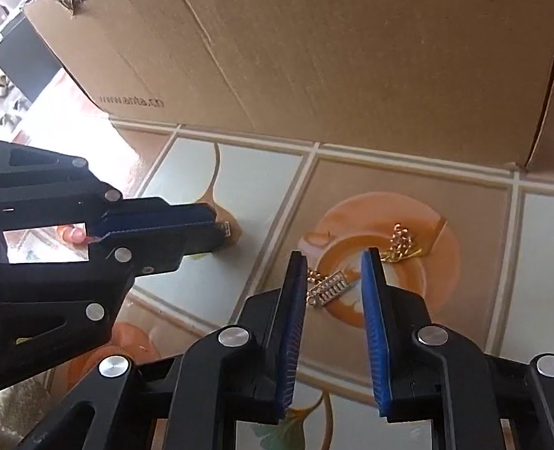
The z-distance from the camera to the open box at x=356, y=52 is 124 mm.
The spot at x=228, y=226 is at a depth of 182 mm.
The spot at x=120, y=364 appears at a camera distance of 74 mm.
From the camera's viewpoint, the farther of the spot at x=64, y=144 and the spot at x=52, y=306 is the spot at x=64, y=144.
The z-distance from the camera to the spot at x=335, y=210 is 168 mm.
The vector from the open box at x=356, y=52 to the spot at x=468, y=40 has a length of 41 mm.
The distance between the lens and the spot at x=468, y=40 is 97 mm.
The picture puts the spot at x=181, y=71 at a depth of 178 mm.
